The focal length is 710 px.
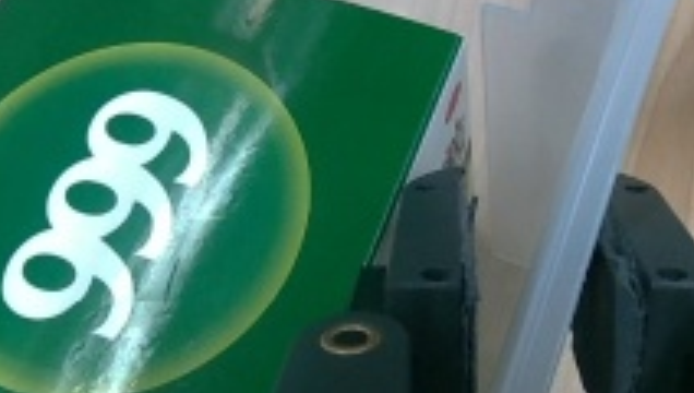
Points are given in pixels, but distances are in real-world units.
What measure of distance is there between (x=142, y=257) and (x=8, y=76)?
0.131 feet

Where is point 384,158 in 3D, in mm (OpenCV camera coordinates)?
(6, -5, 100)

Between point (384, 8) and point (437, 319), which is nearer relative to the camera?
point (437, 319)

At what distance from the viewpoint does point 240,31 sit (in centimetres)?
11.7

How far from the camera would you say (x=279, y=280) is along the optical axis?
0.099 meters

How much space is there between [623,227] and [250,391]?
5.1cm

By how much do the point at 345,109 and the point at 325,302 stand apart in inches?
1.30

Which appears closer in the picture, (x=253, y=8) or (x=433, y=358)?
(x=433, y=358)

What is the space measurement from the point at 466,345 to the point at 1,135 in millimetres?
79

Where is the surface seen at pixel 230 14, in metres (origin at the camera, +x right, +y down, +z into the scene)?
(-0.018, -0.028, 0.119)

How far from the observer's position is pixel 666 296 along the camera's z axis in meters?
0.073

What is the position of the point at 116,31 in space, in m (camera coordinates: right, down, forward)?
(-0.035, -0.026, 0.121)

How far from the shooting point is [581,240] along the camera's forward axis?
82 millimetres

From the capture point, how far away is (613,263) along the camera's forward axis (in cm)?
8.3

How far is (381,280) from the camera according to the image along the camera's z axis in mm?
87

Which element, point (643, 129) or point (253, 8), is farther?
point (643, 129)

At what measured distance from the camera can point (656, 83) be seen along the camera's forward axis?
0.189 metres

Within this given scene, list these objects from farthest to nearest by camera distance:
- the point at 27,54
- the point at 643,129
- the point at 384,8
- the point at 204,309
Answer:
the point at 384,8 > the point at 643,129 > the point at 27,54 > the point at 204,309

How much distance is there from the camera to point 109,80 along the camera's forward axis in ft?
0.385

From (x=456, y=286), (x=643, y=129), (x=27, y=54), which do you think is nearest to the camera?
(x=456, y=286)

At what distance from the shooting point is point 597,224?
84 mm
